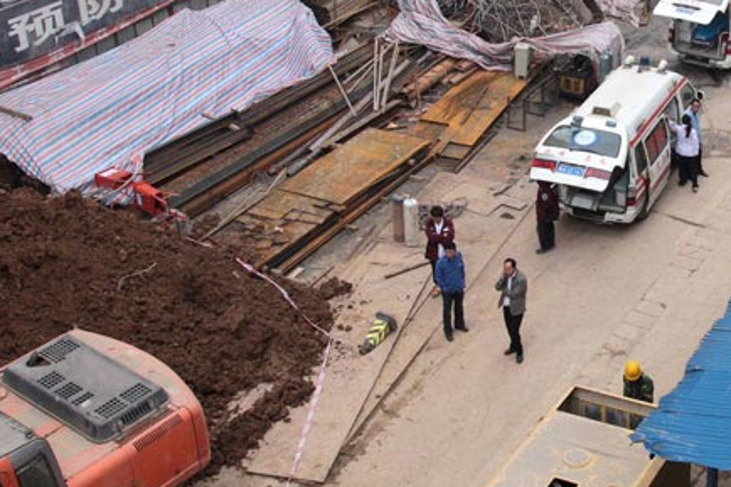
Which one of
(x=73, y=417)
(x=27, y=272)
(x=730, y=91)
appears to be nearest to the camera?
(x=73, y=417)

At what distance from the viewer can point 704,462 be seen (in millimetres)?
9338

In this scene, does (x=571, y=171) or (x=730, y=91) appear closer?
(x=571, y=171)

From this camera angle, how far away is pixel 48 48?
20772 millimetres

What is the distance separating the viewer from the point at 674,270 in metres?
16.6

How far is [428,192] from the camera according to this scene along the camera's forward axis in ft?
63.4

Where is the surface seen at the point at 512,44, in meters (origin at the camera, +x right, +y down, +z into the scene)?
(2.76, -3.73, 21.70)

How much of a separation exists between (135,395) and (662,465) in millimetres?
5197

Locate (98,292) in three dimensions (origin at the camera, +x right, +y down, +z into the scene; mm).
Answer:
(-3363, 597, 15504)

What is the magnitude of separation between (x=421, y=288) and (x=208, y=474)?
14.0ft

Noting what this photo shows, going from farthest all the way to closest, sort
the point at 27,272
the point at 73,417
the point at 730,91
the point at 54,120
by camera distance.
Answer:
the point at 730,91
the point at 54,120
the point at 27,272
the point at 73,417

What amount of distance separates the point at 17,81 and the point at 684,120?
36.4 feet

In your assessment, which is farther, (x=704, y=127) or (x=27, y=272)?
(x=704, y=127)

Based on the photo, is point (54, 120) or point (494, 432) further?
point (54, 120)

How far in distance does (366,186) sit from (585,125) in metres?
3.60

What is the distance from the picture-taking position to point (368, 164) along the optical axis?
63.3ft

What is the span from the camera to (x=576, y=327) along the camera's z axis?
1564 centimetres

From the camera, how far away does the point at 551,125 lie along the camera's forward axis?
21.3 m

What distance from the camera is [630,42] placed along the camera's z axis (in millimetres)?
24765

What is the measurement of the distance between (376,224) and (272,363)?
12.9 ft

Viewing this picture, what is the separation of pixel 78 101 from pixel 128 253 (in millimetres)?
3852

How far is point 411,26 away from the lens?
22.8 metres

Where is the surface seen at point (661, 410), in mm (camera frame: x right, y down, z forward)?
(2593, 1465, 10249)
